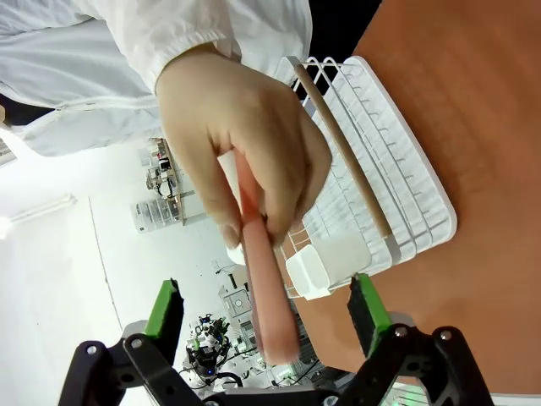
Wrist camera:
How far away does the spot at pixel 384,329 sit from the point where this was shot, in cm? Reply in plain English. From where the picture was taken, the spot at pixel 384,329 is about 9.6 centimeters away.
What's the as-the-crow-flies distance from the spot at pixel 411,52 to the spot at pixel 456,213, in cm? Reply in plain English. The real-world distance between the spot at pixel 411,52 and the spot at pixel 456,213 is approximately 22.6 centimeters.
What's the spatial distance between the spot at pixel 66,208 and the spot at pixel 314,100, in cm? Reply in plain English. Taking depth into account, the spot at pixel 66,208 and the spot at pixel 314,100 are 545.5 centimeters apart.
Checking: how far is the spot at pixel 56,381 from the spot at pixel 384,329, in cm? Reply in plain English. The distance from the spot at pixel 56,381 to the spot at pixel 384,329 is 546.3 centimeters.
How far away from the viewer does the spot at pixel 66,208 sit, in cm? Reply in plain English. The distance from the camera to the spot at pixel 66,208 is 446.2 centimeters.
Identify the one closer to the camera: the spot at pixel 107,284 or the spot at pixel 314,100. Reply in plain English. Comparing how far the spot at pixel 107,284 and the spot at pixel 314,100 are from the camera, the nearer is the spot at pixel 314,100.
